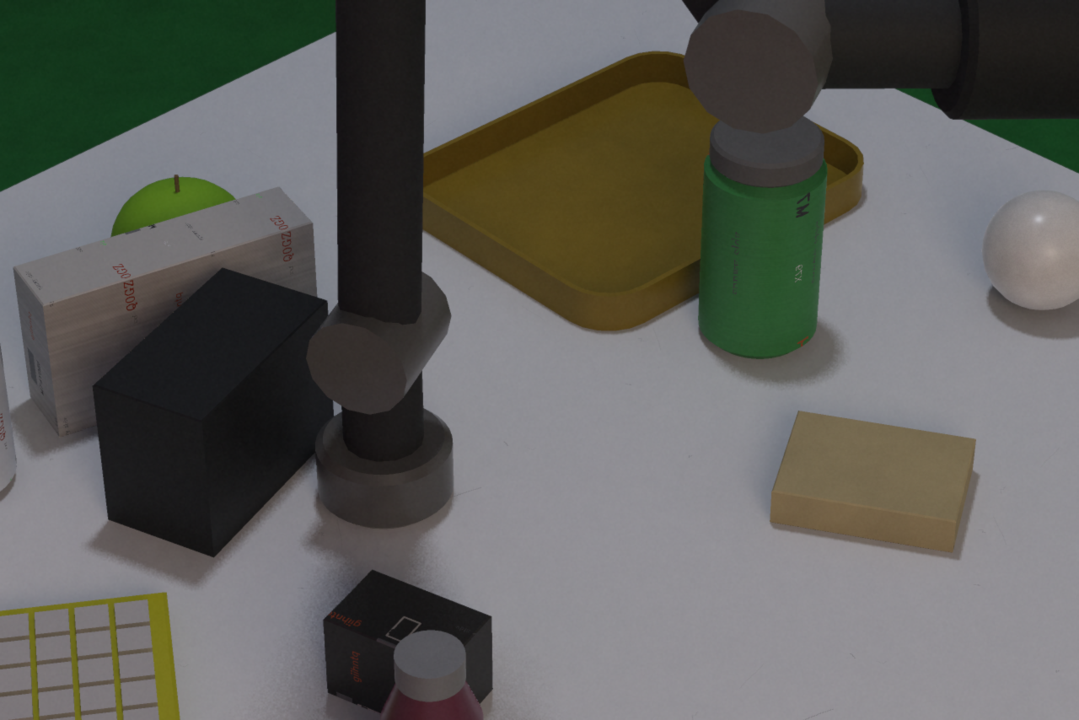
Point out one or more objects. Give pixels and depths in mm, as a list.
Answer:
- jar [762,239]: 1509 mm

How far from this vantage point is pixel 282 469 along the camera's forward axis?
1.467 meters

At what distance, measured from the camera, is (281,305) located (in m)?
1.454

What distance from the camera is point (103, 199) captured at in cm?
169.3

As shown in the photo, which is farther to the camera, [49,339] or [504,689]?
[49,339]

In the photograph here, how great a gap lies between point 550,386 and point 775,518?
0.163 m

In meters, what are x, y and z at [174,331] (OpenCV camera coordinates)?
(-0.184, -0.014, 1.436)

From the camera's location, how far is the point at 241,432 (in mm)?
1416

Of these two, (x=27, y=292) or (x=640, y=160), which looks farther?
(x=640, y=160)

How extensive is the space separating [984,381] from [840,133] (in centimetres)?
26.1

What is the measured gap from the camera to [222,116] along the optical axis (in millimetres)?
1769

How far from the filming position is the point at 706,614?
4.570ft

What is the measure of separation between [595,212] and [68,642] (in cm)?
46.7

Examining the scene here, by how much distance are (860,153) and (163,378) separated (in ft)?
1.601

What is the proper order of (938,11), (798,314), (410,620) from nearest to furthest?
(938,11) < (410,620) < (798,314)

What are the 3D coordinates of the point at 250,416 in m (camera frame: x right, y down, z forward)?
(-0.143, 0.028, 1.420)

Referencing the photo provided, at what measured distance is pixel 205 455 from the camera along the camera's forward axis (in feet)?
4.556

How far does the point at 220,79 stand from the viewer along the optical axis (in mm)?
3098
